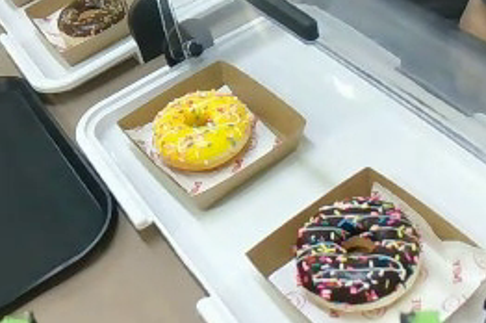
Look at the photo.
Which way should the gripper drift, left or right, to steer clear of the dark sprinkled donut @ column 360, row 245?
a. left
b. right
a
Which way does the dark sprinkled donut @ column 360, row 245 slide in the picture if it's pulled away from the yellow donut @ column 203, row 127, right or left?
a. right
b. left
a
